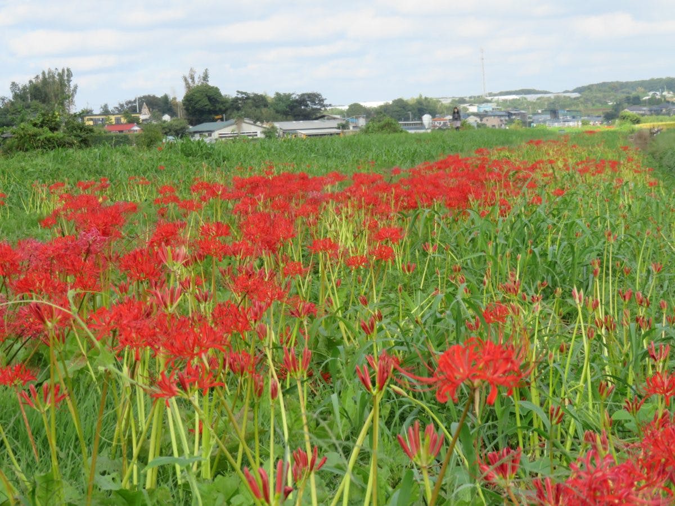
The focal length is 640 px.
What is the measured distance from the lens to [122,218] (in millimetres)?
2691

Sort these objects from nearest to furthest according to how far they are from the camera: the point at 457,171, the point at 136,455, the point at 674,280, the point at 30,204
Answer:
1. the point at 136,455
2. the point at 674,280
3. the point at 457,171
4. the point at 30,204

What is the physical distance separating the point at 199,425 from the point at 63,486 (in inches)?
17.6

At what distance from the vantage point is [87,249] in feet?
7.52

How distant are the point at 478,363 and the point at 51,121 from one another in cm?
2212

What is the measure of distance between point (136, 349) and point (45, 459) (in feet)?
3.19

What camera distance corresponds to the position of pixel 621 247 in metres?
4.78

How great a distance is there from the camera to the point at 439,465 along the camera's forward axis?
2.18m

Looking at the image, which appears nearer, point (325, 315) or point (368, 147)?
point (325, 315)

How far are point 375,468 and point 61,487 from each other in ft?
2.76

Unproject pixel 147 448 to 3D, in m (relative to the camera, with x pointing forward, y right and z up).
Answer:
(2.11, -0.63, -0.65)

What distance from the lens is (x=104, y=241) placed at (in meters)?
2.38

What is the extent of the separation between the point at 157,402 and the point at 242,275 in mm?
405

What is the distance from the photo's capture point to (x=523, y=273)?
3.94 m

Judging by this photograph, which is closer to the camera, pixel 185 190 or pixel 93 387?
pixel 93 387

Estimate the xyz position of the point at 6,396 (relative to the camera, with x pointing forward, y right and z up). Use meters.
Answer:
(2.45, -1.27, -0.55)

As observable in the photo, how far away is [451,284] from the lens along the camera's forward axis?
4.19 m

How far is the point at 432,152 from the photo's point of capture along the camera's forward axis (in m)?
17.7

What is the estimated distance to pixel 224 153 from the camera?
14312mm

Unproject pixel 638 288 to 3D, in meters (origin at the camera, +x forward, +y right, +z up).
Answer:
(3.82, 1.81, -0.21)

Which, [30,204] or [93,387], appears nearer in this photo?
[93,387]

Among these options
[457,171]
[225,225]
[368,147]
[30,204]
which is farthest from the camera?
[368,147]

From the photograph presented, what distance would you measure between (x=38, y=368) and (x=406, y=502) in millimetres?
1769
